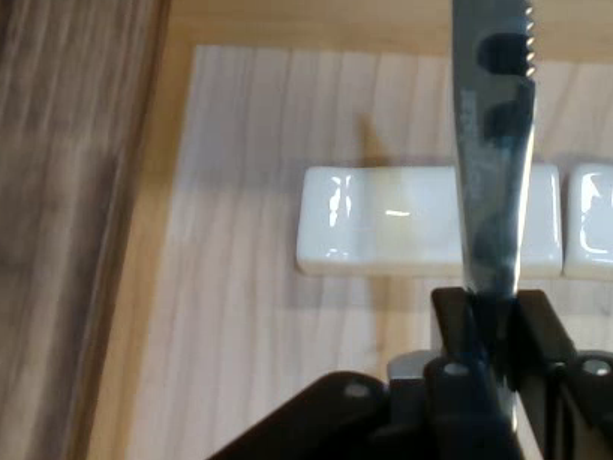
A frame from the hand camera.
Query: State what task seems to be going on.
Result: Moving or placing a knife
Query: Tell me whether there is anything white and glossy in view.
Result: Yes, there is.
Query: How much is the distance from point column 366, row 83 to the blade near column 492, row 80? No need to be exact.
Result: About 10 inches, straight-line.
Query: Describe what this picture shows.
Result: A black gripper holds a shiny metal knife with a partly serrated edge above glossy white rectangular pieces on a light wooden surface.
